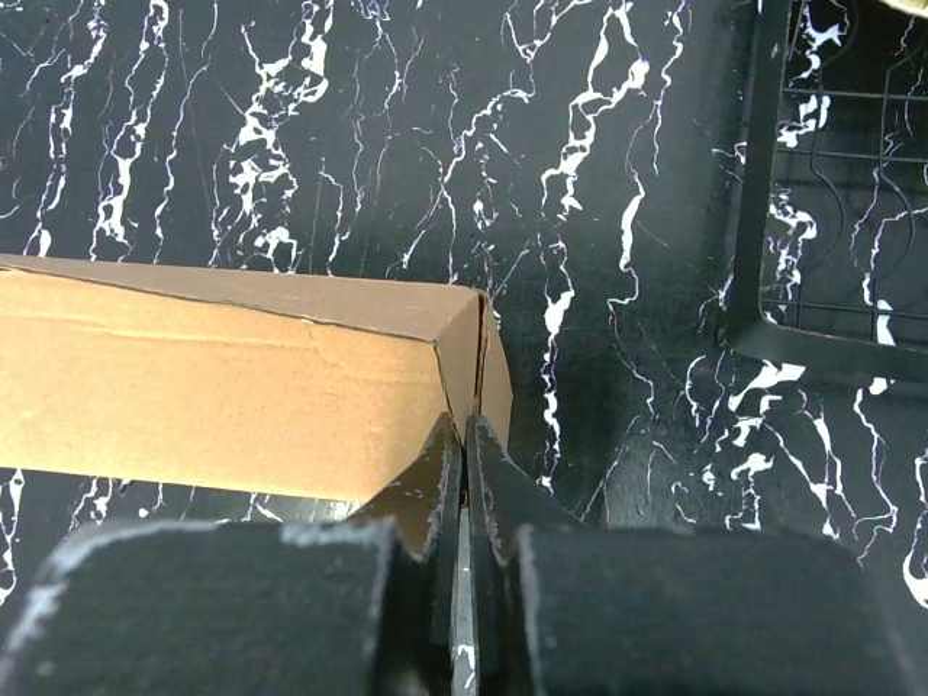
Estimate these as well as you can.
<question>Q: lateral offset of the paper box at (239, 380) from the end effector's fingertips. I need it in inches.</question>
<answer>Left 2.6in</answer>
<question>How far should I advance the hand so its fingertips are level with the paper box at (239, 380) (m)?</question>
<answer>0.021m</answer>
